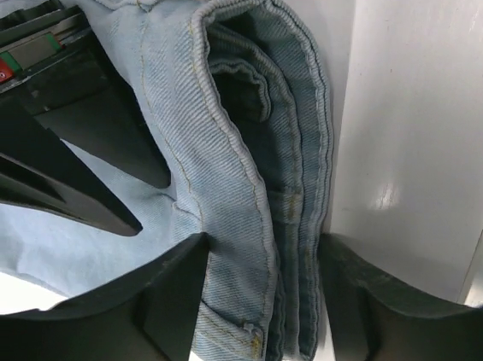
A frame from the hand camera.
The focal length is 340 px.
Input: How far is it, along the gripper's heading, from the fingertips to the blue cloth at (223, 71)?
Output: About 35 millimetres
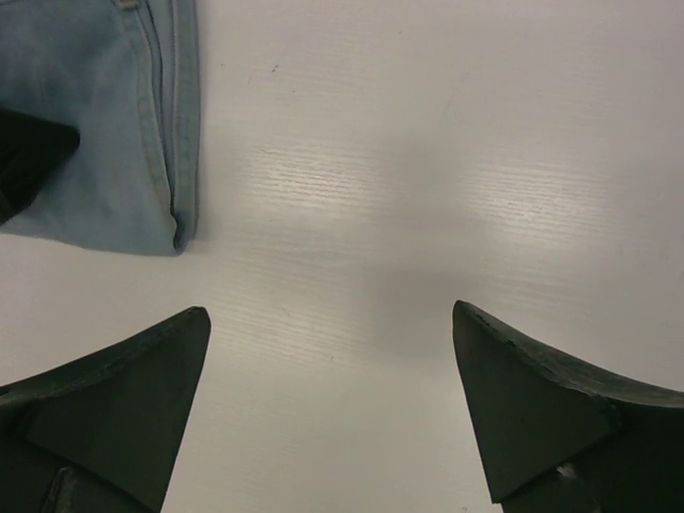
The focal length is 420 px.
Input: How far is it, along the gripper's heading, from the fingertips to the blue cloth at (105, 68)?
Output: About 189 millimetres
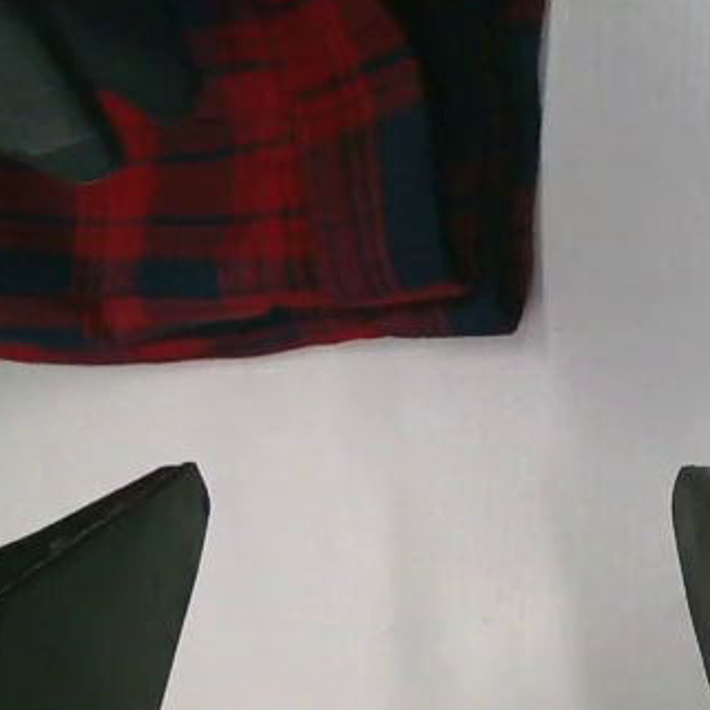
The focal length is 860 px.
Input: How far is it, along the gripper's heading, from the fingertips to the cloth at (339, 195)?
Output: About 105 millimetres
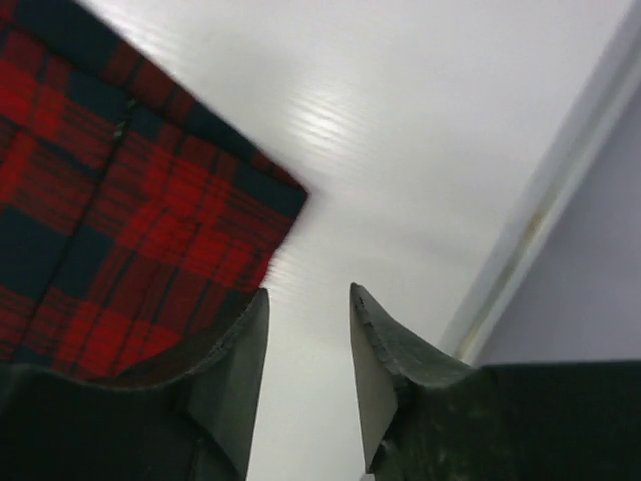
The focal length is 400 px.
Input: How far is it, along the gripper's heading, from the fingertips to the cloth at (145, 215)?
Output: About 73 millimetres
